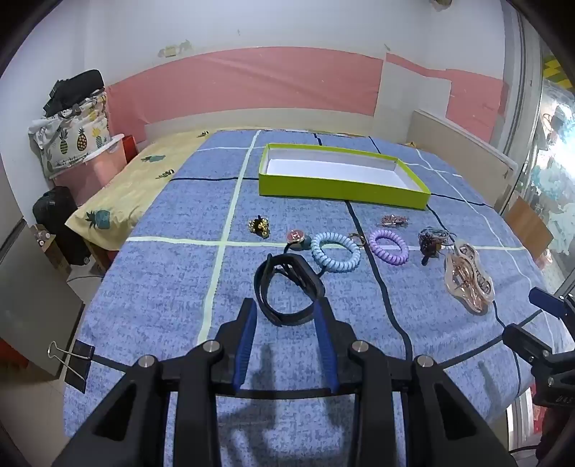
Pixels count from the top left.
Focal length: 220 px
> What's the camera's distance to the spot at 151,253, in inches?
8.6 in.
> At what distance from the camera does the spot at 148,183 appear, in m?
0.851 m.
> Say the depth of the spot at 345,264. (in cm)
21.1 cm.
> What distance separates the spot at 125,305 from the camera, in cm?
16.6 cm.
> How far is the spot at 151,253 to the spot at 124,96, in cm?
183.0 cm.
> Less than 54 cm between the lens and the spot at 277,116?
No.
